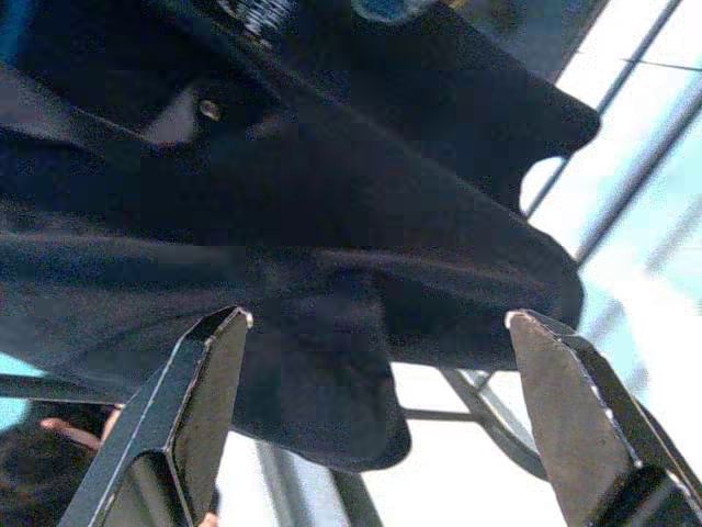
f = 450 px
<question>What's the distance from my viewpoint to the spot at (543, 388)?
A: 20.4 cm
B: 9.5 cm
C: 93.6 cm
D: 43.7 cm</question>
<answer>B</answer>
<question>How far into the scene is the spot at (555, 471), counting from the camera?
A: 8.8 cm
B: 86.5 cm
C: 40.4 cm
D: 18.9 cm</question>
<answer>A</answer>
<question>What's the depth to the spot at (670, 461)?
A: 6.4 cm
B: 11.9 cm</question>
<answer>A</answer>
